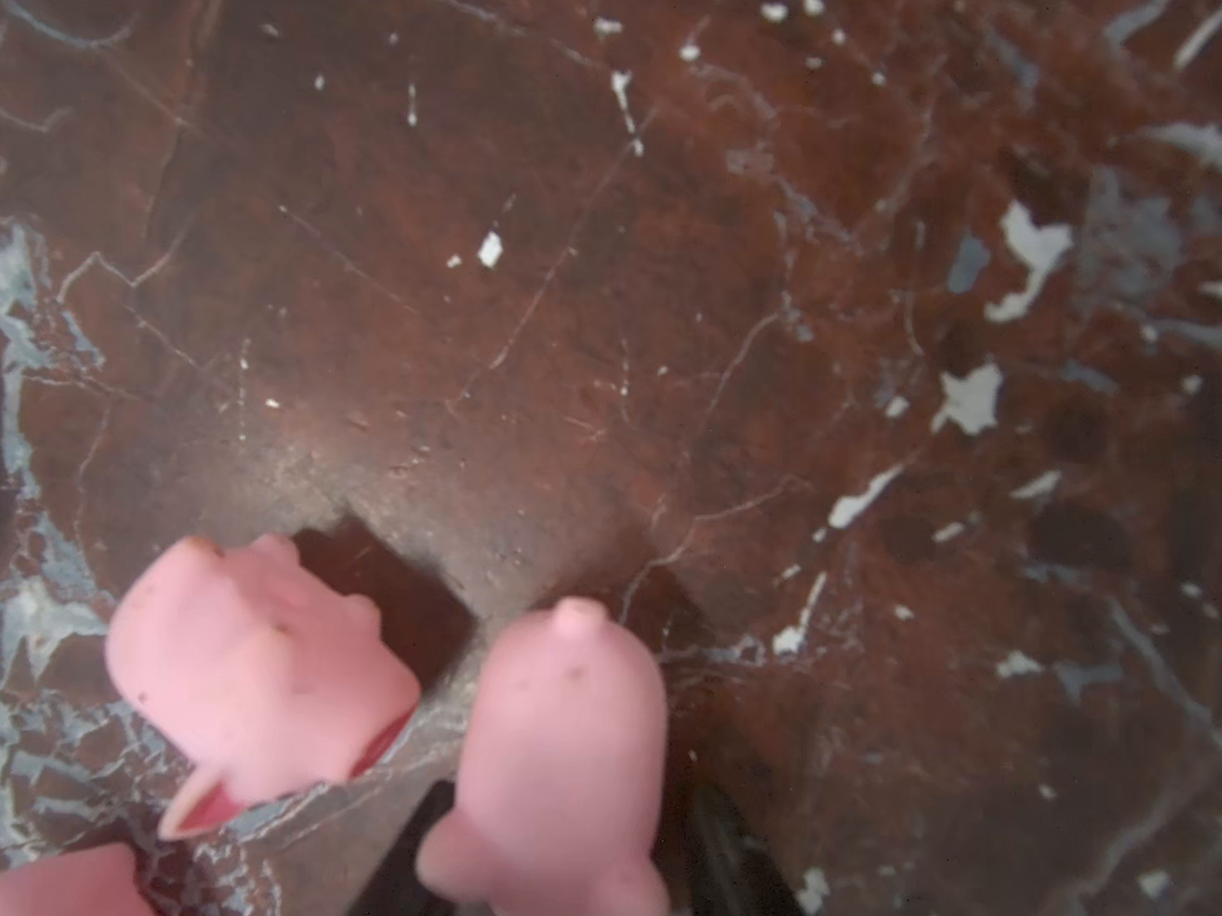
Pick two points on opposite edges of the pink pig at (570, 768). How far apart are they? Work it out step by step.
Actual size ~ 2.9 cm
Edges: (467, 733), (660, 800)
Size in pixels = sqrt((660 - 467)**2 + (800 - 733)**2) = 204 px
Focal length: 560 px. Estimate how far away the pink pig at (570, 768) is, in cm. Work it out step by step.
Depth = focal length * actual size / size in pixels = 560 * 2.9 / 204 = 8.0 cm
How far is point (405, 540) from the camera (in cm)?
10.3
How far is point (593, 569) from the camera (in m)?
0.099
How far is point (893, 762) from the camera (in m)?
0.093
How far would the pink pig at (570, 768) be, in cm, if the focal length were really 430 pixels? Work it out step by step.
Depth = focal length * actual size / size in pixels = 430 * 2.9 / 204 = 6.1 cm
